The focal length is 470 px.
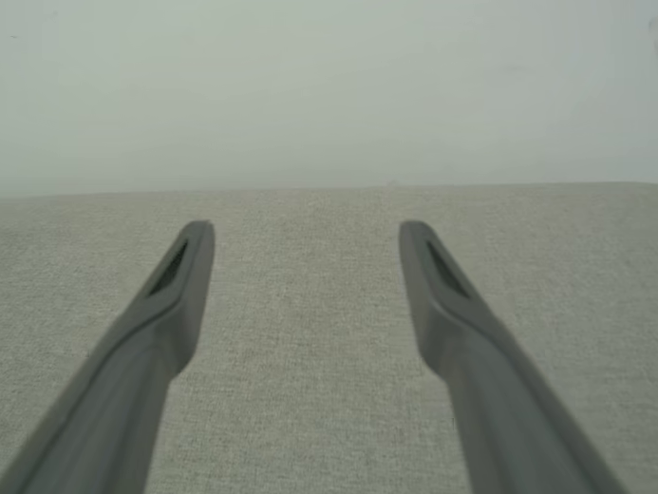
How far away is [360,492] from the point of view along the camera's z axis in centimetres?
22.7

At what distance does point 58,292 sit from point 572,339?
14.31 inches

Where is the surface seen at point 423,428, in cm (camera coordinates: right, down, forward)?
(4.8, 9.3, 24.9)

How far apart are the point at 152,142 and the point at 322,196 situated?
12.61 inches

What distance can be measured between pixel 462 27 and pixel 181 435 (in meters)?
0.506

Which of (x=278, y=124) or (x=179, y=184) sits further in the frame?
(x=179, y=184)

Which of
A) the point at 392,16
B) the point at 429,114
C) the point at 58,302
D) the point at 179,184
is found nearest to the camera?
the point at 58,302

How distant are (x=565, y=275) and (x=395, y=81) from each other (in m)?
0.333

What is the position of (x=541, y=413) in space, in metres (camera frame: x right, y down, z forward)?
(0.029, 0.023, 0.067)

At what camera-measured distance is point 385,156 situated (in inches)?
24.72

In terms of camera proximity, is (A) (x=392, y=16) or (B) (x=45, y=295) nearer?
(B) (x=45, y=295)

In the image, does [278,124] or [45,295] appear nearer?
[45,295]

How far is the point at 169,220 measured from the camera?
0.434 meters

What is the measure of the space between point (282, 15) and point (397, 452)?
48.6cm

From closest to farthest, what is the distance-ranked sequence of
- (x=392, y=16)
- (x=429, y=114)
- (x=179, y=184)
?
1. (x=392, y=16)
2. (x=429, y=114)
3. (x=179, y=184)

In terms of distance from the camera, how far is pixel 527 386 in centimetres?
7.0

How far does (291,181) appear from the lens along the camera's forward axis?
0.663 metres

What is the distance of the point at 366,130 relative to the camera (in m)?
0.608

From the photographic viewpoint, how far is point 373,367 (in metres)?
0.280

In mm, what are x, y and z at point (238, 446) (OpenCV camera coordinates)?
(-47, 103, 246)

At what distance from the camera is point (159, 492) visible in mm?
230

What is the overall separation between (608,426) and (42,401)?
31.5 cm

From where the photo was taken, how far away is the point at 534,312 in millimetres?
309
